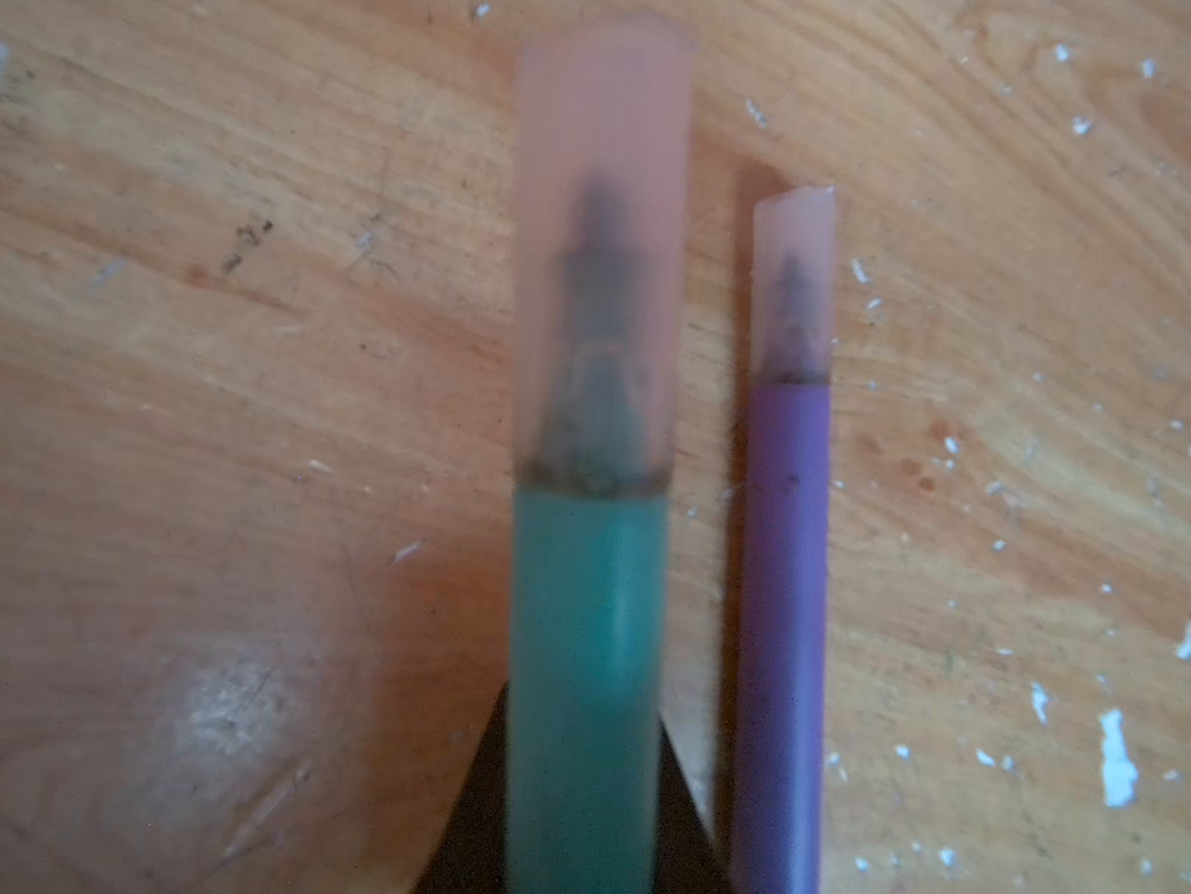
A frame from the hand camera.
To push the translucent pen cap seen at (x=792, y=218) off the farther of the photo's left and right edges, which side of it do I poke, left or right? right
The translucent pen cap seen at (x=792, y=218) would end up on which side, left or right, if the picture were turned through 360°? right
